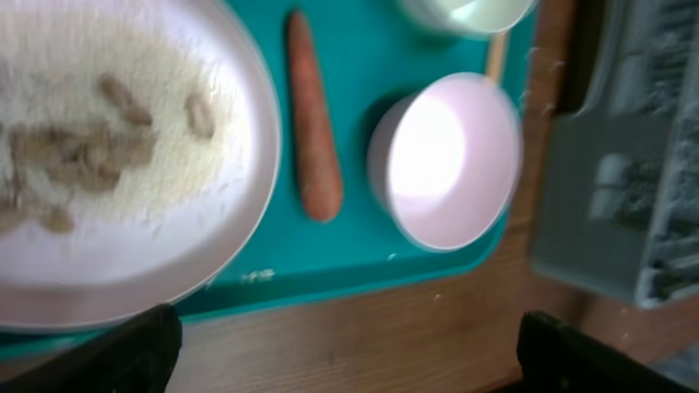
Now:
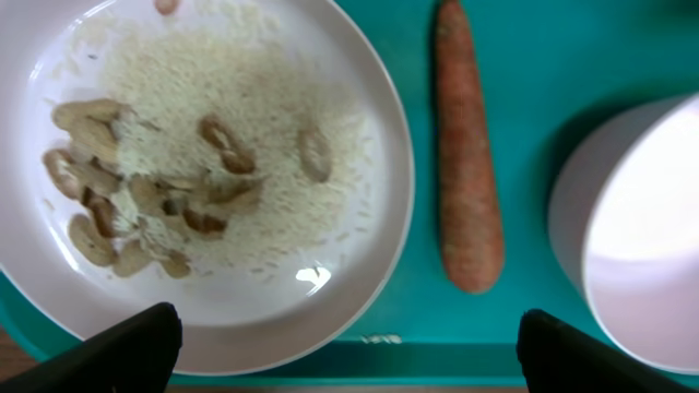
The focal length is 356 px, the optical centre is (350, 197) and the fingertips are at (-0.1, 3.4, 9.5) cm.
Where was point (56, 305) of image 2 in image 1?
out of view
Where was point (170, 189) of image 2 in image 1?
[67, 138]
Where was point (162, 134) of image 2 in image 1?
[52, 87]
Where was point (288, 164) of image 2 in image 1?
[179, 122]
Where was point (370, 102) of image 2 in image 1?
[243, 77]
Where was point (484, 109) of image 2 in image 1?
[323, 89]
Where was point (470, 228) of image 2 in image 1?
[320, 169]
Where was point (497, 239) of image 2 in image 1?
[337, 177]
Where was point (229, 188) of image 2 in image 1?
[126, 139]
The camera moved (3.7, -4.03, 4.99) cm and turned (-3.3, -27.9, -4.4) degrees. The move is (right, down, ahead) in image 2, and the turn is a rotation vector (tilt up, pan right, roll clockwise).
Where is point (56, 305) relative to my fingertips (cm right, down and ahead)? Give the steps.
Match in image 1: out of view, so can't triangulate
Depth by eye ≈ 16.3 cm
Right of the camera ≈ -13.7 cm
Down from the camera ≈ 5.0 cm
From the fingertips = (right, down, depth) − fingertips = (-13.7, 5.0, 16.3) − (-0.1, 3.4, 9.5) = (-13.6, 1.6, 6.8) cm
Between the fingers? no
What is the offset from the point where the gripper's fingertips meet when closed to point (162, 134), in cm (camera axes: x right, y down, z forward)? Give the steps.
Match in image 1: (52, 87)
Lens distortion: small
Corrected for the turn = (52, 87) rotated by (3.3, 27.9, 4.4) degrees = (279, 78)
Parallax in x = 279 − 162 = 117 px
Pixels from centre = 279 − 350 = -71 px
Depth = (focal length × move right − pixels from centre × move ahead) ÷ parallax = (356 × 3.7 − (-71) × 4.99) ÷ 117 = (1317.2 − (-354.29)) ÷ 117 = 1671.49 ÷ 117 = 14.3 cm
Right of the camera = (x − centre x) × depth ÷ focal length = (162 − 350) × 14.3 ÷ 356 = -7.6 cm
Down from the camera = (y − centre y) × depth ÷ focal length = (134 − 197) × 14.3 ÷ 356 = -2.5 cm
From the fingertips = (right, down, depth) − fingertips = (-7.6, -2.5, 14.3) − (-0.1, 3.4, 9.5) = (-7.5, -5.9, 4.8) cm
Between the fingers? no
